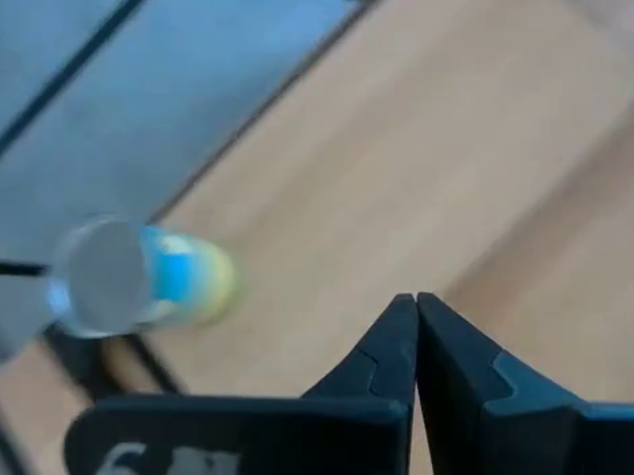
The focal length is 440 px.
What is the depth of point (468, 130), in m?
0.314
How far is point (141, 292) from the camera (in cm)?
23.2
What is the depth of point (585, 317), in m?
0.323
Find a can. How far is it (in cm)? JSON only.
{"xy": [140, 278], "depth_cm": 23.2}
